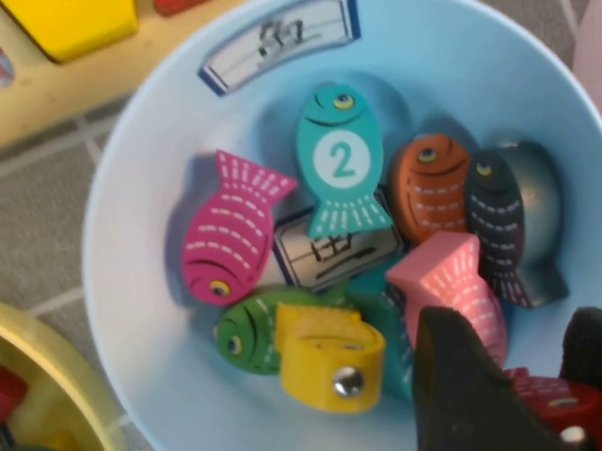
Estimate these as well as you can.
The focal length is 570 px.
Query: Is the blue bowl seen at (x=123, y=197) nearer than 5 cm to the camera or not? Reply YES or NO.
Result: NO
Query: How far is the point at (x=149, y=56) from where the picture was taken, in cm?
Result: ~15.7 cm
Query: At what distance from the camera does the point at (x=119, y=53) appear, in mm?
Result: ~156 mm
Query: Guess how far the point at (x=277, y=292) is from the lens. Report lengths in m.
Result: ~0.156 m
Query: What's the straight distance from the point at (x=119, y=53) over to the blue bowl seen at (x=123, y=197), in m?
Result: ~0.050 m
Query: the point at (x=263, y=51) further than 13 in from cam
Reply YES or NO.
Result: NO
